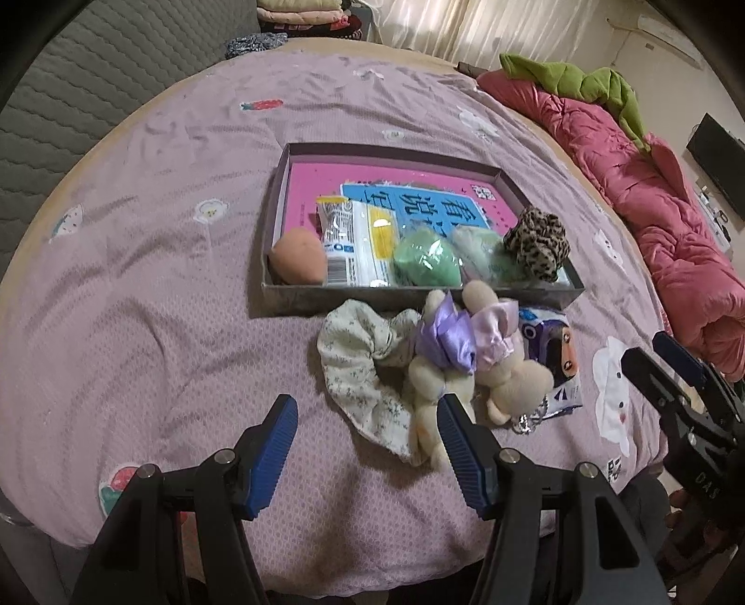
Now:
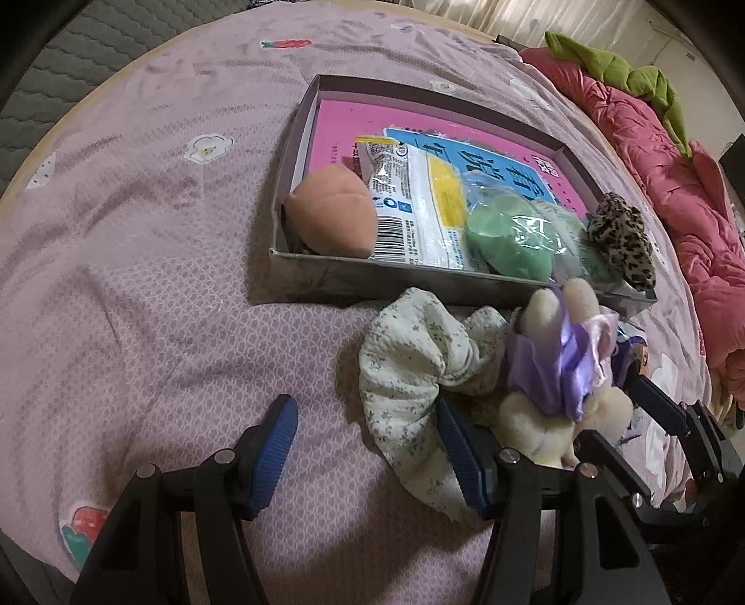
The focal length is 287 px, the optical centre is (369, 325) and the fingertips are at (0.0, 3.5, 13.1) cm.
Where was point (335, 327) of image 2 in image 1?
[305, 328]
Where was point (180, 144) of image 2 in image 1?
[189, 207]
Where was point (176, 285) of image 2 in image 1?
[202, 309]
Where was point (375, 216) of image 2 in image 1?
[325, 259]
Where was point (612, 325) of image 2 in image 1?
[510, 310]
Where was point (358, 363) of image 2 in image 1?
[317, 346]
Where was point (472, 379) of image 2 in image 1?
[393, 352]
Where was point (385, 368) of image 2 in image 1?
[334, 349]
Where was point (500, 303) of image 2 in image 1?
[417, 305]
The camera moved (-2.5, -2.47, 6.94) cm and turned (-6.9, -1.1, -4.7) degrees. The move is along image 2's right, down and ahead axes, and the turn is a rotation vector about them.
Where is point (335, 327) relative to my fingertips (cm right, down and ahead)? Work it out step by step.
Same point in image 1: (305, 328)
Lens distortion: small
With the camera's turn undone = (305, 328) rotated by (6.9, 1.1, 4.7) degrees = (312, 288)
Disparity in y = 288 - 327 = -39 px
Pixels from centre = 288 - 325 = -37 px
Depth = (focal length * move down - pixels from centre * move ahead) / disparity = (287 * (-2.47) - (-37) * 6.94) / (-39) = (-708.89 - (-256.78)) / (-39) = -452.11 / (-39) = 11.6 cm
Right of the camera = (x - centre x) * depth / focal length = (335 - 369) * 11.6 / 287 = -1.4 cm
Down from the camera = (y - centre y) * depth / focal length = (327 - 325) * 11.6 / 287 = 0.1 cm
Offset = (right, down, depth) - fingertips = (-1.4, 0.1, 11.6) - (0.0, 3.5, 13.1) = (-1.4, -3.4, -1.5) cm
Would closing now pinch that exact spot? no
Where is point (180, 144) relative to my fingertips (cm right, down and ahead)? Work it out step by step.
Same point in image 1: (189, 207)
Lens distortion: too large to triangulate
Depth by eye: about 15.0 cm
Right of the camera: about -14.5 cm
Down from the camera: about -14.0 cm
Offset = (right, down, depth) - fingertips = (-14.5, -14.0, 15.0) - (0.0, 3.5, 13.1) = (-14.5, -17.5, 1.9) cm
Would closing now pinch that exact spot? no
